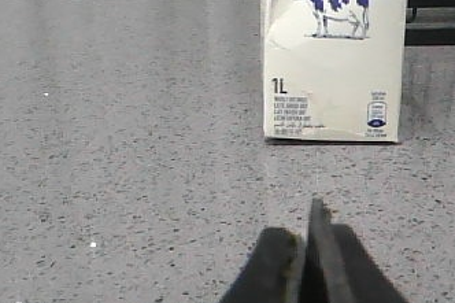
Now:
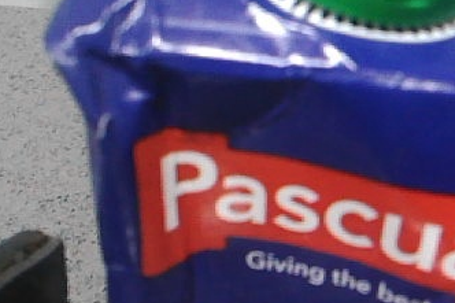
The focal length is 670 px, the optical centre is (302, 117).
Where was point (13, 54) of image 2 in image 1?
[132, 13]
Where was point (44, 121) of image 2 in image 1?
[162, 31]
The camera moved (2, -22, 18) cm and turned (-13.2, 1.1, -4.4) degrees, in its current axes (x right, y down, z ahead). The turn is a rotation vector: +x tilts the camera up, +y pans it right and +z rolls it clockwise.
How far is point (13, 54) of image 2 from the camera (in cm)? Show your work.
Same point in image 1: (132, 13)
Lens distortion: small
Corrected for the turn = (132, 13) rotated by (13.2, -1.1, 4.4) degrees = (121, -170)
Shift in y = -170 − 54 = -224 px
Pixels from centre = -170 − 117 = -287 px
Depth = (focal length × move down − pixels from centre × move ahead) ÷ shift = (670 × (-22) − (-287) × 18) ÷ (-224) = (-14740 − (-5166)) ÷ (-224) = -9574 ÷ (-224) = 42.7 cm
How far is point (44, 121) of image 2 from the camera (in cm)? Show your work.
Same point in image 1: (162, 31)
Lens distortion: small
Corrected for the turn = (162, 31) rotated by (13.2, -1.1, 4.4) degrees = (153, -146)
Shift in y = -146 − 121 = -267 px
Pixels from centre = -146 − 117 = -263 px
Depth = (focal length × move down − pixels from centre × move ahead) ÷ shift = (670 × (-22) − (-263) × 18) ÷ (-267) = (-14740 − (-4734)) ÷ (-267) = -10006 ÷ (-267) = 37.5 cm
